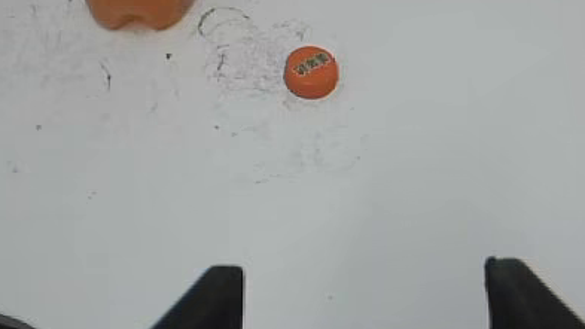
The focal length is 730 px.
Does the orange cap at (310,66) have a width larger than 2 in? Answer yes or no. no
Depth of the orange cap at (310,66) from the viewer? approximately 15.5 in
